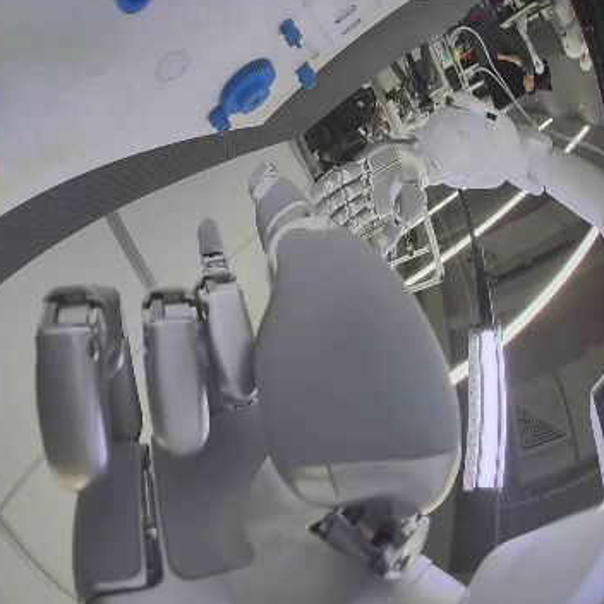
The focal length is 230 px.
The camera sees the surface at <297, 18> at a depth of 5.1 inches.
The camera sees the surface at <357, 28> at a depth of 7.5 inches.
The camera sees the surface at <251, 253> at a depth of 46.6 inches.
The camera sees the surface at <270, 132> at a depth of 17.2 inches.
